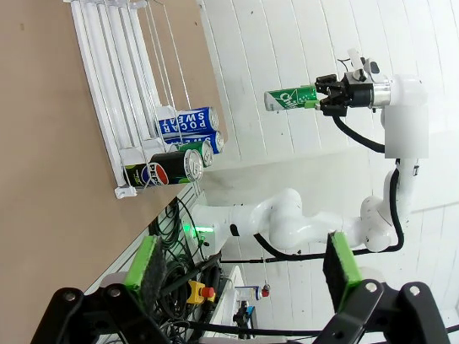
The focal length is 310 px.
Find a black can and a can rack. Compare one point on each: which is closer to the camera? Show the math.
Black can: pixel (175, 167), depth ≈ 48.9 cm
Can rack: pixel (112, 42), depth ≈ 55.6 cm
Depths: 48.9 < 55.6
Answer: black can
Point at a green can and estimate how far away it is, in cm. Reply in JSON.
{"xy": [302, 97], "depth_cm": 70.8}
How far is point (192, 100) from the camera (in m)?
0.90
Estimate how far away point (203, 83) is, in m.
1.00
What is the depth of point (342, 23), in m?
1.68
